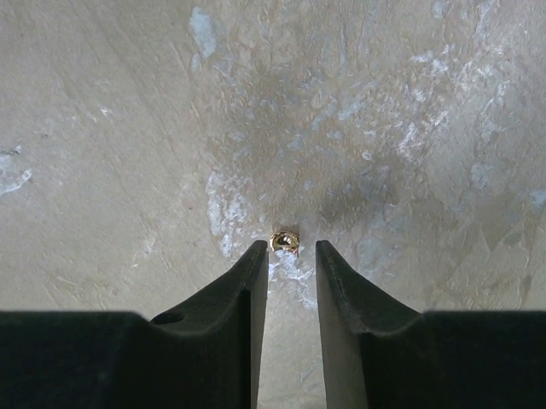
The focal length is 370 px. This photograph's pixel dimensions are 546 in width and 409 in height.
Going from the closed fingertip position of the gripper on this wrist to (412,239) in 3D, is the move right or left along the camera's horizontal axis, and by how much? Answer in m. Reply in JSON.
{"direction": "right", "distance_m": 0.054}

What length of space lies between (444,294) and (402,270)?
0.080ft

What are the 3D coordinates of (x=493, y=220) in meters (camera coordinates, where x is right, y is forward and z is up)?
(0.094, 0.152, -0.007)

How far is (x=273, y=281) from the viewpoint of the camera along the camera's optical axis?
174mm

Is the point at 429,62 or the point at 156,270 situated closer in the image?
the point at 429,62

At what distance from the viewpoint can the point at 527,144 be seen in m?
0.139

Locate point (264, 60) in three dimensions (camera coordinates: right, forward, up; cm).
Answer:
(-0.3, 13.8, 5.3)

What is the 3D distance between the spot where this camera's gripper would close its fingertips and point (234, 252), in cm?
3.3

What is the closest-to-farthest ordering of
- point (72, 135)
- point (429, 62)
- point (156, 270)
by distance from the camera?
point (429, 62)
point (72, 135)
point (156, 270)

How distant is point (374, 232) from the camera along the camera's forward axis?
160mm

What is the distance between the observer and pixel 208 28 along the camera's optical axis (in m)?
0.136

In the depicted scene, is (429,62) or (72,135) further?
(72,135)

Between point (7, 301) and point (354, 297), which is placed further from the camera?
point (7, 301)

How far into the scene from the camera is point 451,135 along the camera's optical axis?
0.462ft

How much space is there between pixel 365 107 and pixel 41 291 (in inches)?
6.97

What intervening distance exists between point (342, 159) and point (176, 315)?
0.315ft

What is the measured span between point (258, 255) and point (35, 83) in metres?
0.112

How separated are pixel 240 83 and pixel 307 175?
4.5 cm

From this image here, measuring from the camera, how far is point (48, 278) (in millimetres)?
185

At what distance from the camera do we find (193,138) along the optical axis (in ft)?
0.499

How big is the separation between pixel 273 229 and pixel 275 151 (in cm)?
3.5

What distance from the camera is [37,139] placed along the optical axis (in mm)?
159

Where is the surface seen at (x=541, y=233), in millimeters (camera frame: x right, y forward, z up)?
(116, 152, -12)

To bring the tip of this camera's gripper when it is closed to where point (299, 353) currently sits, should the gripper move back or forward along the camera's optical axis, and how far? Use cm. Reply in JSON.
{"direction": "forward", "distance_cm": 4.0}

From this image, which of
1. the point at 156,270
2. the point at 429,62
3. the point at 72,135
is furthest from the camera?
the point at 156,270

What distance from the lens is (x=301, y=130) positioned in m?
0.147

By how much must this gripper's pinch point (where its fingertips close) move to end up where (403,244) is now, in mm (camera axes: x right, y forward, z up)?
(50, 11, 0)
